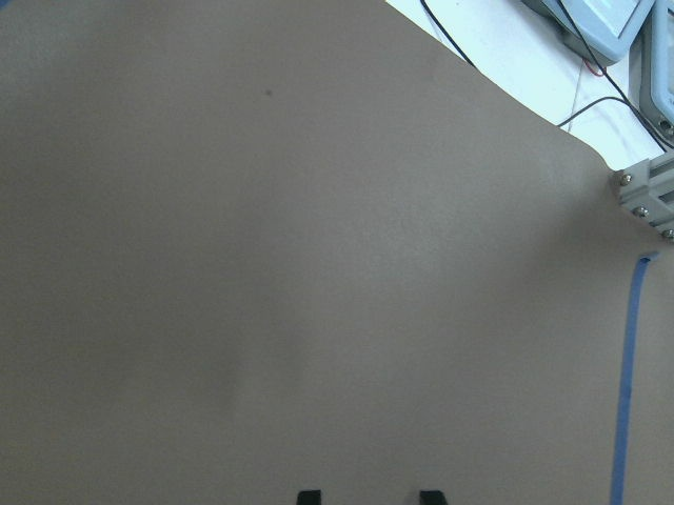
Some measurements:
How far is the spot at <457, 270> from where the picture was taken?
~28.0 centimeters

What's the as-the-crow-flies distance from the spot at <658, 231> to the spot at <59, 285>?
~39.3 centimeters

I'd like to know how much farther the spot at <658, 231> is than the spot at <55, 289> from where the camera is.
~17.5 centimeters

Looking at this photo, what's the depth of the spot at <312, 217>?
~25.1 centimeters

